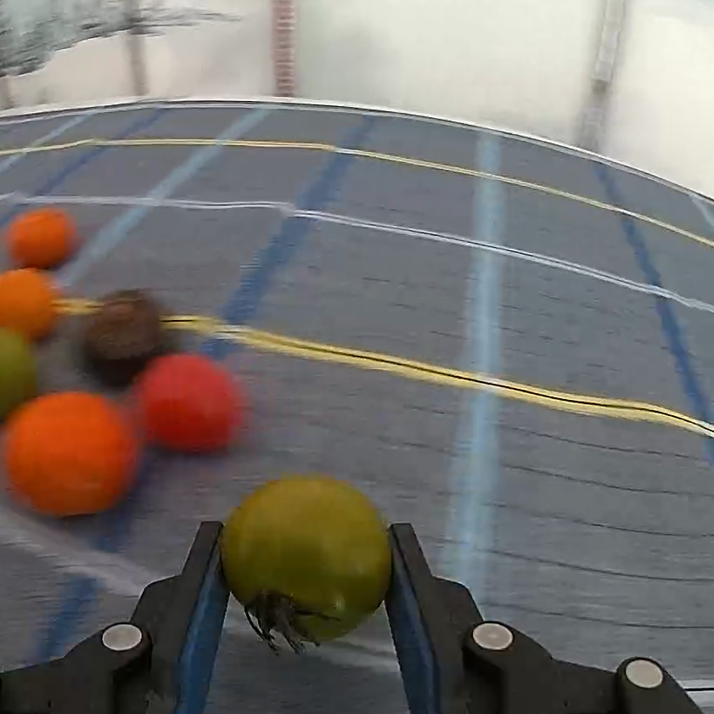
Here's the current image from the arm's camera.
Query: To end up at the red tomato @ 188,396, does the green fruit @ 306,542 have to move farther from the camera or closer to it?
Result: farther
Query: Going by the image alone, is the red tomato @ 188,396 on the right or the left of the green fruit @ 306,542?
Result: left
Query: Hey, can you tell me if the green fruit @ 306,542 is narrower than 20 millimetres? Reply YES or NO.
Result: NO.
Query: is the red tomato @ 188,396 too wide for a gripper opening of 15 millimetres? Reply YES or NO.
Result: YES.
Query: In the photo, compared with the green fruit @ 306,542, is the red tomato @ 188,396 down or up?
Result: up
